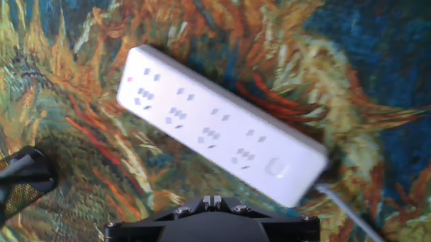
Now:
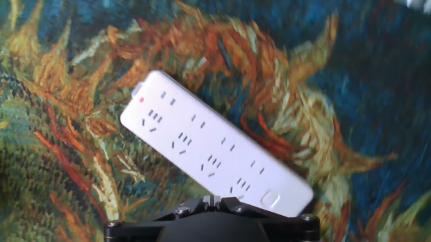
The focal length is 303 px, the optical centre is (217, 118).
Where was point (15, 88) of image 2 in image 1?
[41, 81]
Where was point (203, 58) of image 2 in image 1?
[184, 22]
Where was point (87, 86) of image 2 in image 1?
[91, 70]
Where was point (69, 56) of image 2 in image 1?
[70, 45]
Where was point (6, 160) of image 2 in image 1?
[55, 143]
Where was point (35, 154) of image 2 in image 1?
[72, 137]
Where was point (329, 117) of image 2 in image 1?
[341, 67]
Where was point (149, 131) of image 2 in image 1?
[144, 109]
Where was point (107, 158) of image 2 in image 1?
[125, 135]
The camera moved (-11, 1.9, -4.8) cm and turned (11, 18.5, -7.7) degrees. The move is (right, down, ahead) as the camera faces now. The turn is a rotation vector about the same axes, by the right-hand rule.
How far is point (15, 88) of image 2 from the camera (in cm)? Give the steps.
Same point in image 1: (41, 81)
Lens distortion: small
Without the rotation = (41, 81) rotated by (-11, -18.5, 7.7) degrees = (-117, 100)
Shift in x = -117 - 15 = -132 px
Pixels from centre = -117 - 217 = -334 px
Depth = (focal length * move right - pixels from centre * move ahead) / shift = (303 * (-11) - (-334) * (-4.8)) / (-132) = (-3333 - 1603.2) / (-132) = -4936.2 / (-132) = 37.4 cm
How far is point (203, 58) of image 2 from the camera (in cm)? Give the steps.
Same point in image 1: (184, 22)
Lens distortion: small
Without the rotation = (184, 22) rotated by (-11, -18.5, 7.7) degrees = (92, 68)
Shift in x = 92 - 203 = -111 px
Pixels from centre = 92 - 217 = -125 px
Depth = (focal length * move right - pixels from centre * move ahead) / shift = (303 * (-11) - (-125) * (-4.8)) / (-111) = (-3333 - 600) / (-111) = -3933 / (-111) = 35.4 cm
